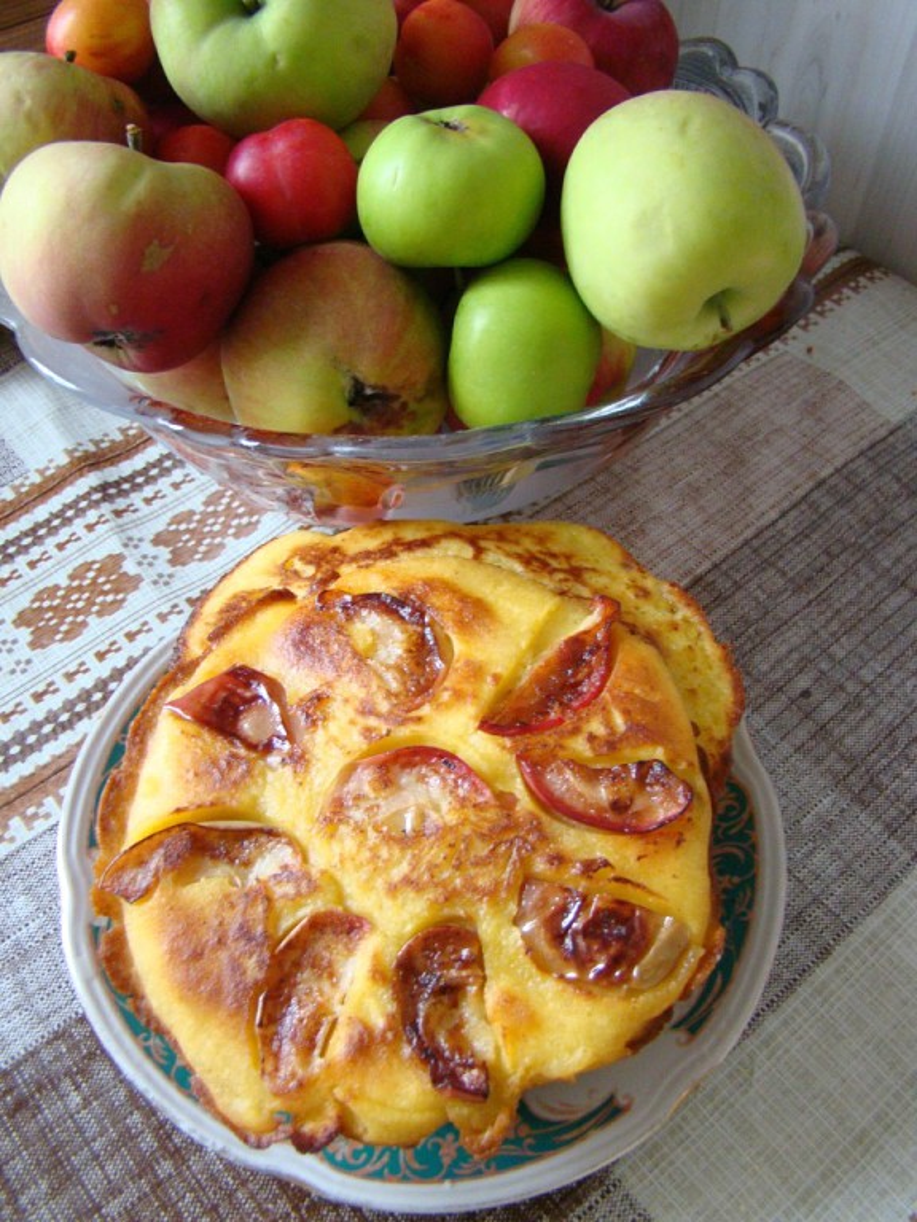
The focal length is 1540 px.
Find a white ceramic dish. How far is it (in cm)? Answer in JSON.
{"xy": [548, 1116], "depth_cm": 45.3}
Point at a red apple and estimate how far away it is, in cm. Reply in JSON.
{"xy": [336, 347], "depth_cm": 49.6}
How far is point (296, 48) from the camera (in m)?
0.505
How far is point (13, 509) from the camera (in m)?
0.628
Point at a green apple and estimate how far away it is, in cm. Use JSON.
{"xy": [678, 220], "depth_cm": 45.8}
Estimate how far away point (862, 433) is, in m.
0.650
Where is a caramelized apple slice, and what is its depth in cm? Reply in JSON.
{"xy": [206, 858], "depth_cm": 46.0}
